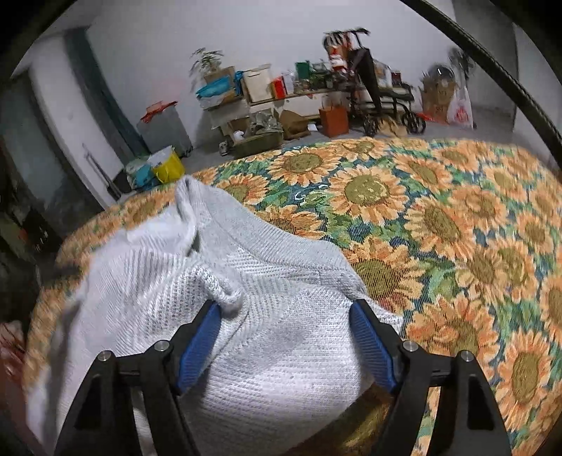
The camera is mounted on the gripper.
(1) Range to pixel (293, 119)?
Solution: 1.75 m.
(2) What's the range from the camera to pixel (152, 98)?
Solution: 1.68 m.
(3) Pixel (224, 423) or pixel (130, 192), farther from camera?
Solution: Pixel (130, 192).
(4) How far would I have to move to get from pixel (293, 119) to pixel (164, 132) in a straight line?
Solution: 1.52 m.
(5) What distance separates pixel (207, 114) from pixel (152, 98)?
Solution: 0.73 m.
